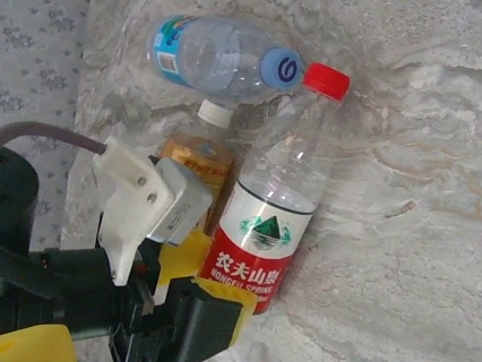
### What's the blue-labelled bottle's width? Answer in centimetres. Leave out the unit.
8.1

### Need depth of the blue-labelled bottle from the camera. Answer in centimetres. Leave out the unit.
38.2

